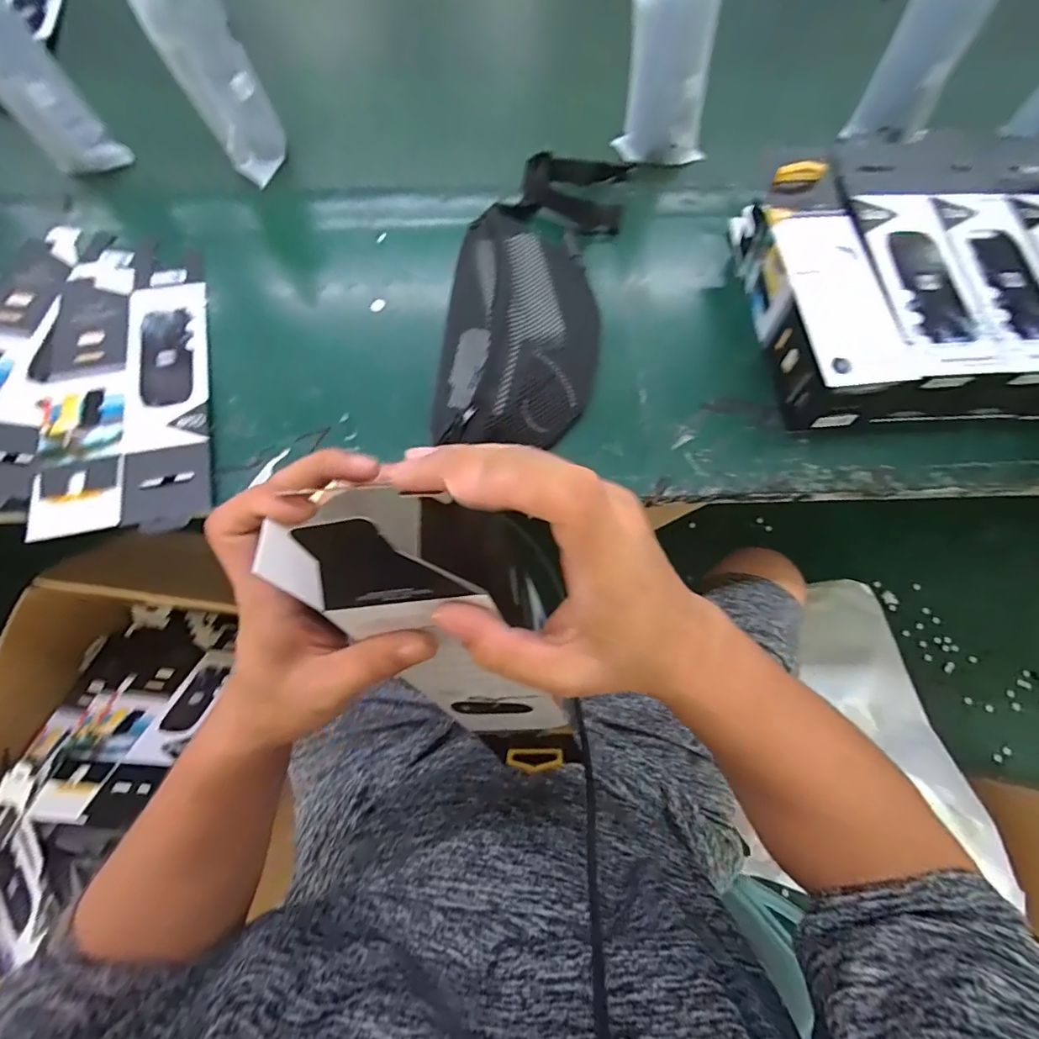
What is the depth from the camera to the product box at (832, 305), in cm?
46.7
